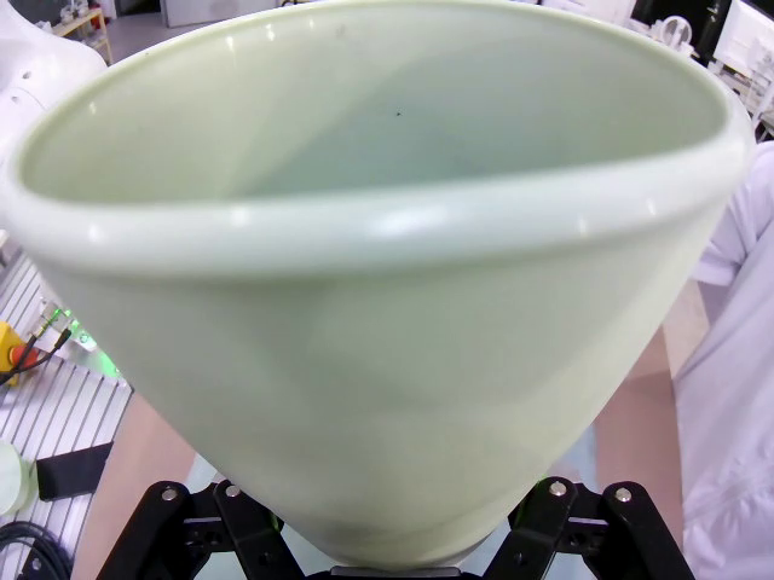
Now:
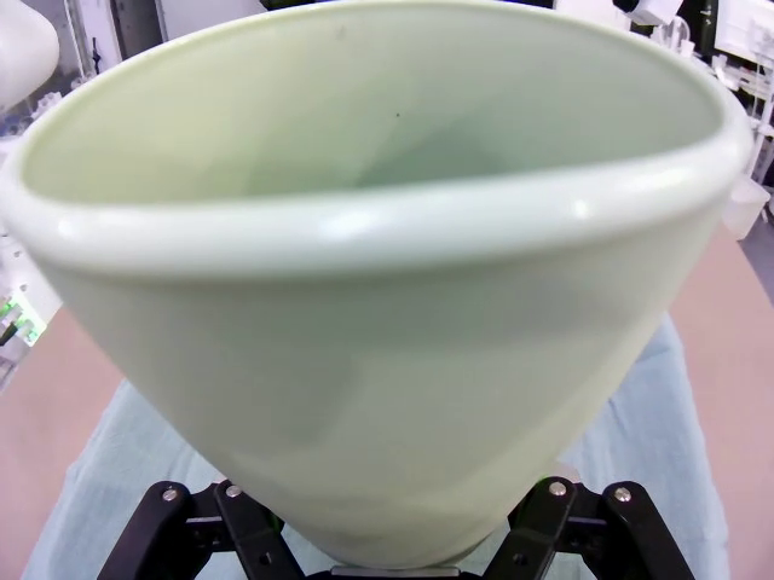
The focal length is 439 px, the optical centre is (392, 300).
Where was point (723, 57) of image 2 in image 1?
[720, 64]
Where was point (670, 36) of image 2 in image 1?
[672, 34]
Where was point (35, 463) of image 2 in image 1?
hidden
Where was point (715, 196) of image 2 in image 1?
on the gripper
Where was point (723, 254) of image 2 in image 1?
[648, 347]
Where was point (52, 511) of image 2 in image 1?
hidden
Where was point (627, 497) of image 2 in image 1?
on the gripper
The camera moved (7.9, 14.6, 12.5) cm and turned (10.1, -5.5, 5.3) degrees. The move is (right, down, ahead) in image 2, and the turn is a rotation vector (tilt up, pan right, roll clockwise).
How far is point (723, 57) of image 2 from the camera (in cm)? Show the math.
Match in image 1: (720, 64)
Lens distortion: too large to triangulate
Depth by eye: about 158.6 cm
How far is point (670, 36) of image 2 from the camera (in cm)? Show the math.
Match in image 1: (672, 34)
Lens distortion: too large to triangulate
Depth by eye: about 170.4 cm
